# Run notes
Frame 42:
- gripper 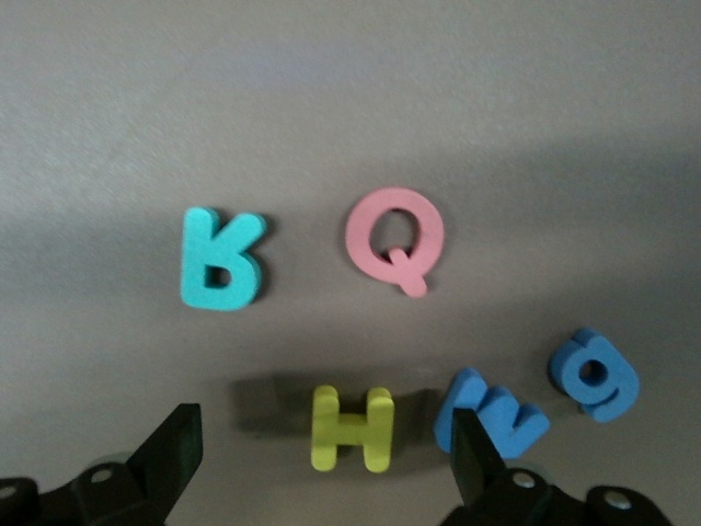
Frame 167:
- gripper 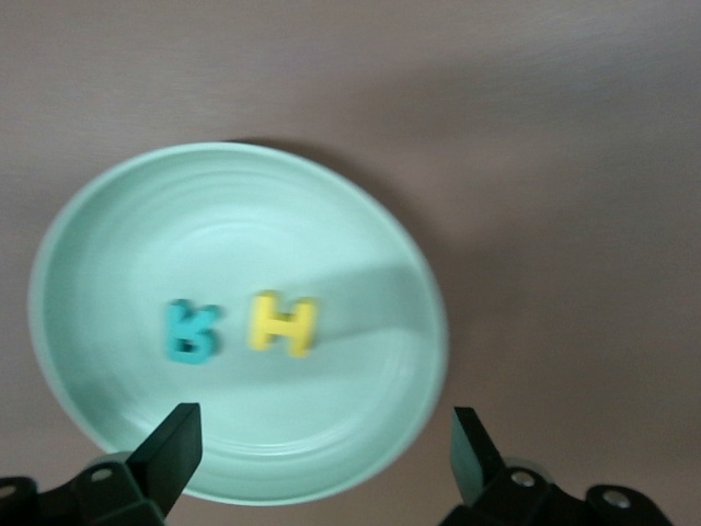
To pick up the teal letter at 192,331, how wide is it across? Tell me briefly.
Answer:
Edge to edge, the teal letter at 192,331 spans 1.0 inches.
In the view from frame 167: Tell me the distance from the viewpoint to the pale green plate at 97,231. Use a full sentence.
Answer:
Relative to the camera, the pale green plate at 97,231 sits at a depth of 8.0 inches.
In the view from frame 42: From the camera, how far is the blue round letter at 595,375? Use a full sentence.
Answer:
The blue round letter at 595,375 is at a depth of 6.1 inches.
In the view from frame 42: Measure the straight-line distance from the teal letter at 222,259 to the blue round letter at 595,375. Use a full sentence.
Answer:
The direct distance between the teal letter at 222,259 and the blue round letter at 595,375 works out to 5.5 inches.
